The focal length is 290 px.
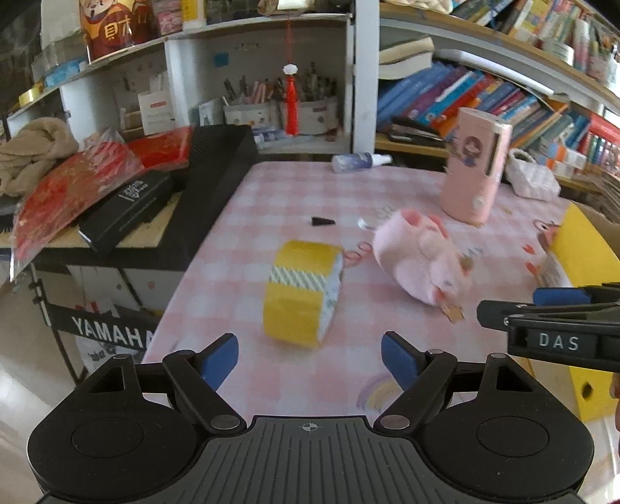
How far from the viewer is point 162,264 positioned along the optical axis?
355 mm

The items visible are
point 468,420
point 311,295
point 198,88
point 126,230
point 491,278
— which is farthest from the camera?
point 198,88

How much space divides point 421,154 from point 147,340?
2.799 ft

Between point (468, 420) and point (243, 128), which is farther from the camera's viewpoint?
point (243, 128)

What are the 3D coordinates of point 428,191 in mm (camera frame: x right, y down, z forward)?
(205, -134, 467)

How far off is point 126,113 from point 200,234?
2.183 feet

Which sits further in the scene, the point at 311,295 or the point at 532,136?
the point at 532,136

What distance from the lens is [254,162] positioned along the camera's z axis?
55.9 centimetres

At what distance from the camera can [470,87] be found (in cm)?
47.8

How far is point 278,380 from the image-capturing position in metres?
0.226

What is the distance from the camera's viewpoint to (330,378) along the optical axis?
0.227 metres

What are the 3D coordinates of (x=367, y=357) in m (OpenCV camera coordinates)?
(0.049, 0.078, 0.241)

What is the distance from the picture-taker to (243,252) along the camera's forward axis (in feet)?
1.137

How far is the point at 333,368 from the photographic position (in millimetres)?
234

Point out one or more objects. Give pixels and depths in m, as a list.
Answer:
- yellow tape roll [302, 293]: 0.200 m
- black keyboard case [217, 190]: 0.410 m

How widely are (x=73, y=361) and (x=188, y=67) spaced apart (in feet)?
3.977

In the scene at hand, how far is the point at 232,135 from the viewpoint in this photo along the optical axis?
513 millimetres

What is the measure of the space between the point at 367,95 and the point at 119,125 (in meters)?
0.787
